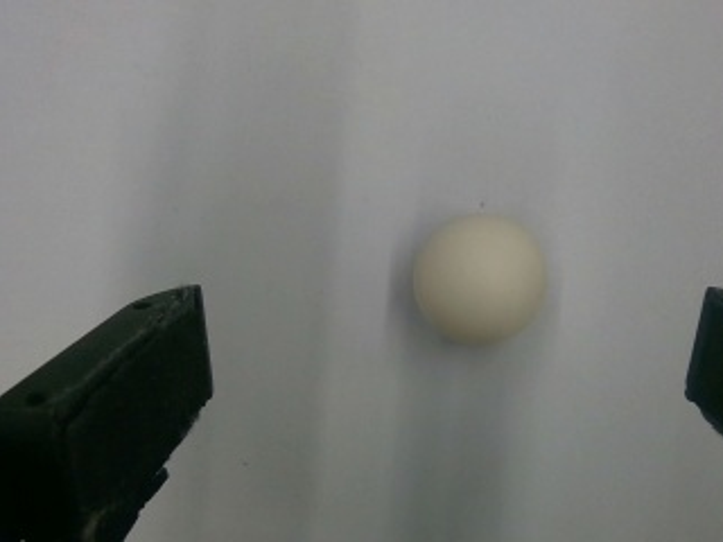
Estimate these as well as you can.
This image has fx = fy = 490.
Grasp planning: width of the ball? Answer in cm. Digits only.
3.9

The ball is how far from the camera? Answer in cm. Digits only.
13.6

